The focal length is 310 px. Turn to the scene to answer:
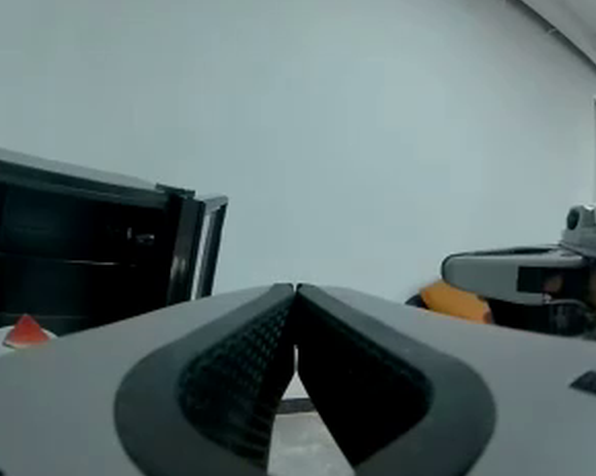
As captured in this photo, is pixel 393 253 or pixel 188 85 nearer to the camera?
pixel 188 85

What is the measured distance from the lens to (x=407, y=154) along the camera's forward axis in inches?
56.77

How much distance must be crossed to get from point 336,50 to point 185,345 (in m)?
1.43

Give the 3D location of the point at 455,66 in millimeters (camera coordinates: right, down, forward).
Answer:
(898, -891, 1427)

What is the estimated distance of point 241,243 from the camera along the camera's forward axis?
1297 mm

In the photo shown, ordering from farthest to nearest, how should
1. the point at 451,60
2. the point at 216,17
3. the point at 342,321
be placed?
the point at 451,60 → the point at 216,17 → the point at 342,321

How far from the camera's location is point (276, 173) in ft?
4.16

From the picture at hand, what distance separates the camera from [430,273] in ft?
5.34

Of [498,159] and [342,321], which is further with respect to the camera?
[498,159]

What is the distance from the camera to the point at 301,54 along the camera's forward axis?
116.5cm

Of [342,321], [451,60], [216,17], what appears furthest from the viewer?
[451,60]

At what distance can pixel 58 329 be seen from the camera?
0.69 meters

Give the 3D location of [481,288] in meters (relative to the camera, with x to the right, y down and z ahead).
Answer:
(0.138, 0.045, 0.229)

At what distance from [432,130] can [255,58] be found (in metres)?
0.97

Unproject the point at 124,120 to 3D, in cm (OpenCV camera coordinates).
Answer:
(-66.3, -40.7, 101.5)

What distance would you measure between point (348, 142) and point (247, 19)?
0.71 meters

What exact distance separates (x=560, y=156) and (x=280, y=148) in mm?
2144

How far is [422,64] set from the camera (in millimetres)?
1361

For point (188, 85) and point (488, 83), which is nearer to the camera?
point (188, 85)

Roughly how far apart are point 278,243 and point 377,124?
2.322ft

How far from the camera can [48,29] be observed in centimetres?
78.8

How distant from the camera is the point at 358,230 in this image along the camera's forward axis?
1.45 meters

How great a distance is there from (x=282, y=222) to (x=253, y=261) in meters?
0.20
